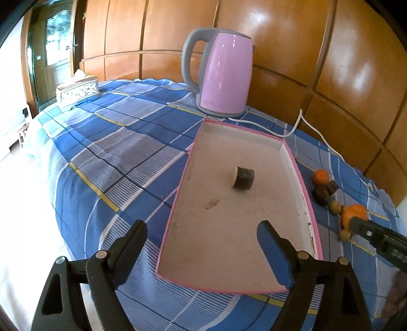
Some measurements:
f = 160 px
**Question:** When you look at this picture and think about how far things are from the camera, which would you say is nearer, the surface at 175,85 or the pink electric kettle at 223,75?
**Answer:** The pink electric kettle at 223,75.

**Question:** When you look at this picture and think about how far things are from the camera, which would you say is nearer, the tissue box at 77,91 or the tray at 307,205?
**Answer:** The tray.

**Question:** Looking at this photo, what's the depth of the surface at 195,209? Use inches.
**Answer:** 7.6 in, roughly.

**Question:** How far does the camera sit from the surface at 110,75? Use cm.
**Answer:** I'd estimate 76.0 cm.

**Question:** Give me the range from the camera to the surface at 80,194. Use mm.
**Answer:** Looks like 182 mm.

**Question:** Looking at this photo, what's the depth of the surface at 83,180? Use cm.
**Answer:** Somewhere near 19.7 cm.

